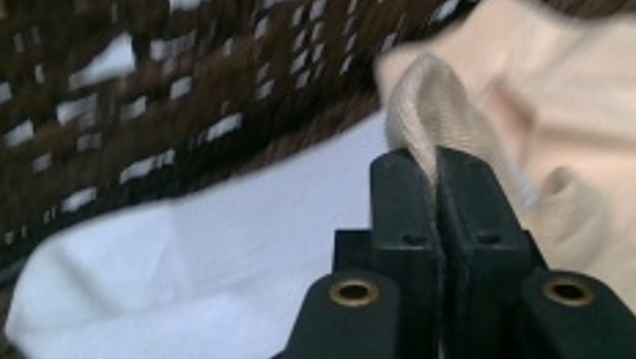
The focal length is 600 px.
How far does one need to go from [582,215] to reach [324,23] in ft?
0.318

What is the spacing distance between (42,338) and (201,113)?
7.6cm

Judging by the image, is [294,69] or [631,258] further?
[294,69]

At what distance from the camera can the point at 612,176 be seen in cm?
17.3

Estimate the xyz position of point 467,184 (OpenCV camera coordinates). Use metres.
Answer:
(0.024, 0.001, 0.095)

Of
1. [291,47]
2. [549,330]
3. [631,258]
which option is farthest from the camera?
[291,47]

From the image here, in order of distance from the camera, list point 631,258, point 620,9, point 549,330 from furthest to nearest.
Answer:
1. point 620,9
2. point 631,258
3. point 549,330

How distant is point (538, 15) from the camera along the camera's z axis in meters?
0.217

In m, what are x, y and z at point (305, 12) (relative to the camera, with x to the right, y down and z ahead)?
(-0.003, -0.051, 0.180)

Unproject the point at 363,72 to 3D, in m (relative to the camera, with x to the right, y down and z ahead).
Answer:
(0.017, -0.039, 0.216)

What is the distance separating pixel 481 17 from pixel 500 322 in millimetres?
160

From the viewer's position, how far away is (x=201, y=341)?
153 millimetres

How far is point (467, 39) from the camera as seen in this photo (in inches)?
8.29

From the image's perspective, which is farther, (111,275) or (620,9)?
(620,9)

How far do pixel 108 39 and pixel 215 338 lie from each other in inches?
3.13

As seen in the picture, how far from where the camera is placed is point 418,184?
10.0cm

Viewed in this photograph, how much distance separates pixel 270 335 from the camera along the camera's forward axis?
0.485 feet

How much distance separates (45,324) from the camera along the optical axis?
6.41 inches

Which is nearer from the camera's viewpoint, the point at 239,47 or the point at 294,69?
the point at 239,47

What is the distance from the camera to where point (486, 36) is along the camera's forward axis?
21.1cm

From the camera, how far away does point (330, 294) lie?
0.073 meters

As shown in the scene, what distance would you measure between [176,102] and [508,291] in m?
0.125

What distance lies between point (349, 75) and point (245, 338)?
10.4 cm
